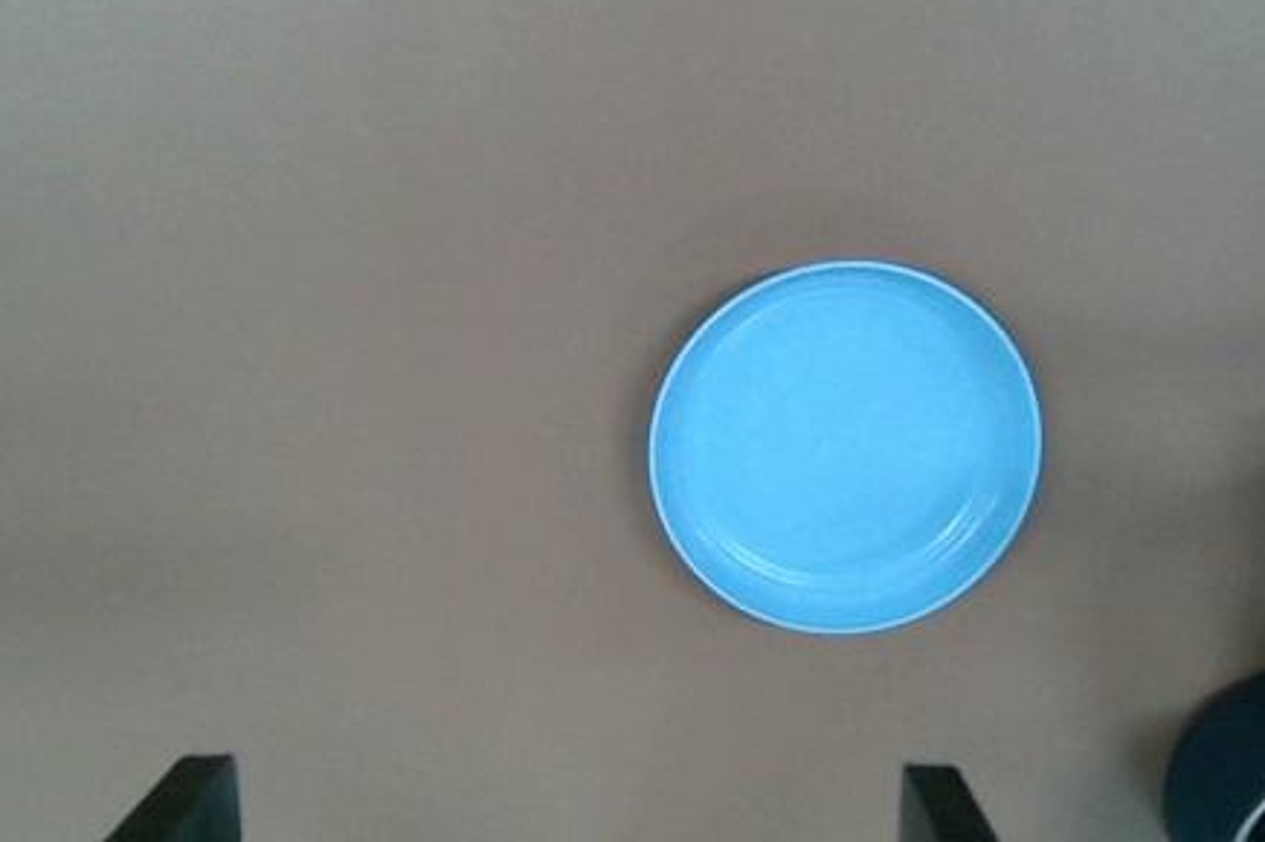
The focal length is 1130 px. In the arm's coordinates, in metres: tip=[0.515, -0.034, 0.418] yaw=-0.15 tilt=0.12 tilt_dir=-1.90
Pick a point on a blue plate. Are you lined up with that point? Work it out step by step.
Blue plate: at (842, 448)
Spot straight below the gripper: (641, 306)
Offset right in the picture ≈ 0.104 m
Offset up in the picture ≈ -0.074 m
Picture right, in the arm's axes = (cos(yaw), sin(yaw)) = (cos(-0.15), sin(-0.15)) = (0.989, -0.149)
Picture up, in the arm's axes = (-sin(yaw), cos(yaw)) = (0.149, 0.989)
Move = offset right × picture right + offset up × picture up = 0.104 × (0.989, -0.149) + (-0.074) × (0.149, 0.989) = (0.092, -0.089) m
Target = tip + move = (0.515, -0.034) + (0.092, -0.089) = (0.607, -0.123) m
Distance to move = √(0.092² + (-0.089)²) = 0.128 m
Lined up (within 0.02 m)? 0.128 ≥ 0.02, so no
